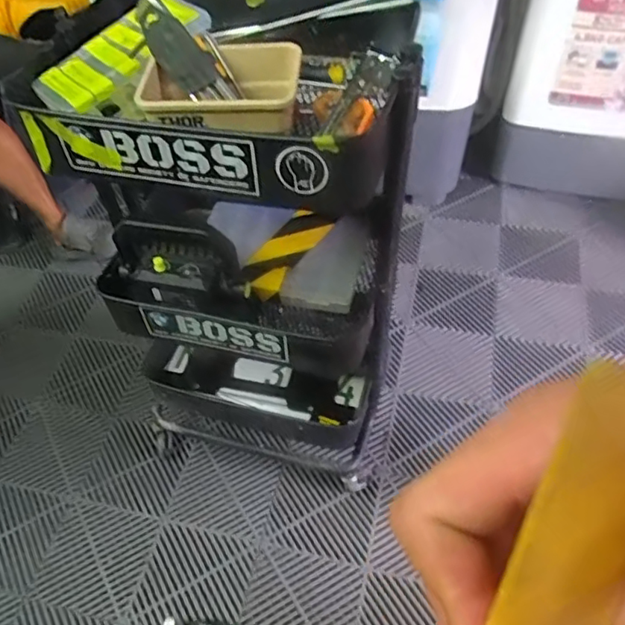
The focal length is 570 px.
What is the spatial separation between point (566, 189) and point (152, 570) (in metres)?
1.420

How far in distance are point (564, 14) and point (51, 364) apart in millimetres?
1417

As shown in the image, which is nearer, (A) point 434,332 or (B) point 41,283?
(A) point 434,332

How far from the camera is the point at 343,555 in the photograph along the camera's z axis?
1.031m

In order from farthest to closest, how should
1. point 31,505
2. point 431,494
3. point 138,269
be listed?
point 31,505 > point 138,269 > point 431,494

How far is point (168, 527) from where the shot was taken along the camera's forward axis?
3.475 ft

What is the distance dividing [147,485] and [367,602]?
0.485 m

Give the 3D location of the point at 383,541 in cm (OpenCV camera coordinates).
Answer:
(13.2, 42.5, 104.3)

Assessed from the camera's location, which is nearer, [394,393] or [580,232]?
[394,393]

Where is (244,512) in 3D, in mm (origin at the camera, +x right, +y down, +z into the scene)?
(-131, 387, 1072)

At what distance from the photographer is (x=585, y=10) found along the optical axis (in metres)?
1.291

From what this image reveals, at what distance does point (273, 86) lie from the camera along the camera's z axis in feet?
2.138

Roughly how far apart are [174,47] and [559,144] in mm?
1322

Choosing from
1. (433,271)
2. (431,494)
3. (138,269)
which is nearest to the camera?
(431,494)

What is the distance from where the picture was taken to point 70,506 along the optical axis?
1.098 m

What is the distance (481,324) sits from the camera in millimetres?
1360

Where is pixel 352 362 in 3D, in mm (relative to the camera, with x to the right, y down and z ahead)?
(58, 76, 851)

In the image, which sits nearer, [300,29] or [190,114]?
[190,114]

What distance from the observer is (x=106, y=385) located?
127.8 centimetres

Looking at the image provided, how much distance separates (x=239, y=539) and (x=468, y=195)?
45.11 inches

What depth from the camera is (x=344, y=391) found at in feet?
3.514

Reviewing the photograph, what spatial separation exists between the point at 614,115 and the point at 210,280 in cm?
111.4

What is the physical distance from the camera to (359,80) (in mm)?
719
